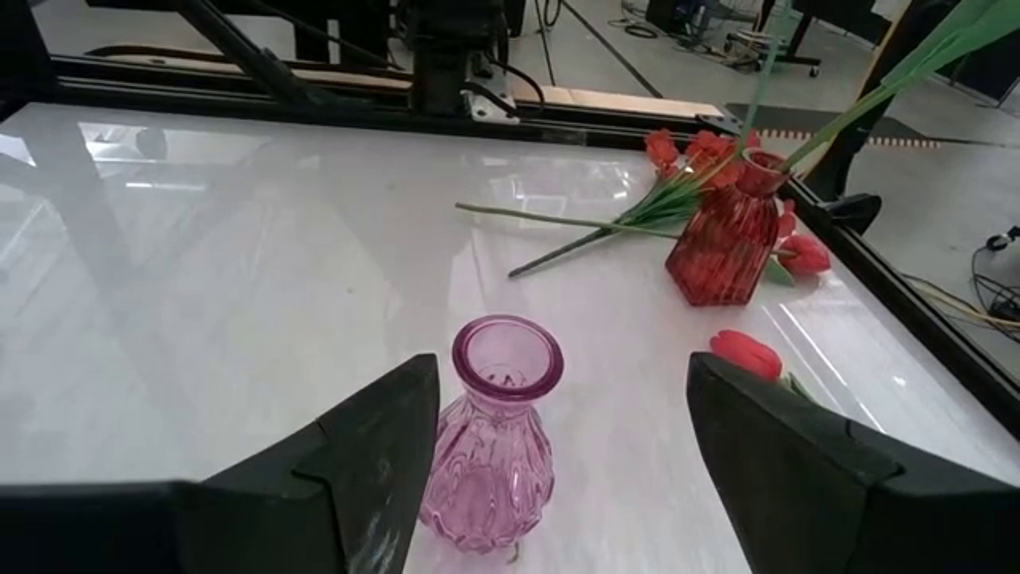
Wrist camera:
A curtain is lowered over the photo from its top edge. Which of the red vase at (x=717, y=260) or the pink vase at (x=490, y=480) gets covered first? the red vase
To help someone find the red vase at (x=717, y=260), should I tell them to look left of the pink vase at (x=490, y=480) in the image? no
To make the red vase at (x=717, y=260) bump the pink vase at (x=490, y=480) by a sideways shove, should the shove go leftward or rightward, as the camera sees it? leftward
